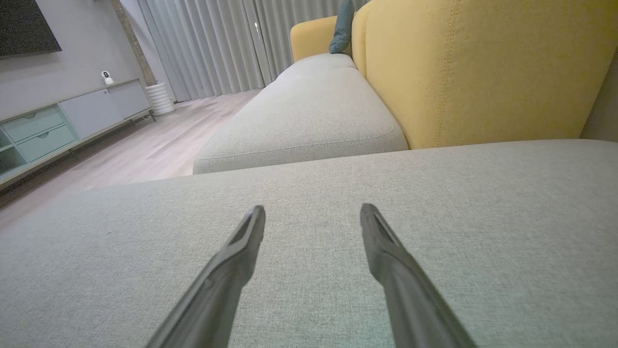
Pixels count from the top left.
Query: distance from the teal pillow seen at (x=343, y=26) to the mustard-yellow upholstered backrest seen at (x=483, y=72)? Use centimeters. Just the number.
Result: 202.7
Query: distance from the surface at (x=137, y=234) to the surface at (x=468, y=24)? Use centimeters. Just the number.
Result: 56.0
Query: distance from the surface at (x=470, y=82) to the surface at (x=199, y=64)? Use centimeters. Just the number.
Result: 393.9
